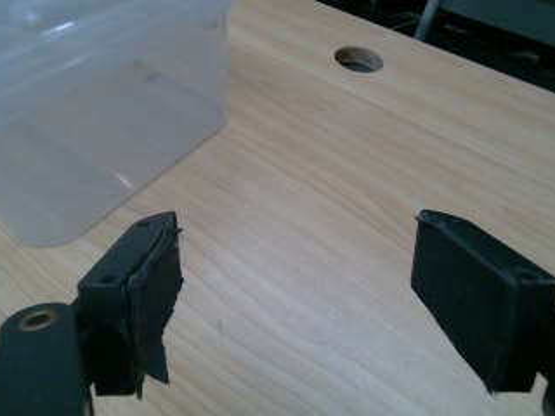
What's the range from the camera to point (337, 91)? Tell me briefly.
34.0 centimetres, roughly.

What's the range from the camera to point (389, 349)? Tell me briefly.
19.8 centimetres, roughly.

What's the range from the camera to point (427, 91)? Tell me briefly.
35.4 centimetres, roughly.

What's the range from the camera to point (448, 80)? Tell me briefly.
37.1 centimetres, roughly.

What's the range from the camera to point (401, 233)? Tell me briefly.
24.6 centimetres, roughly.

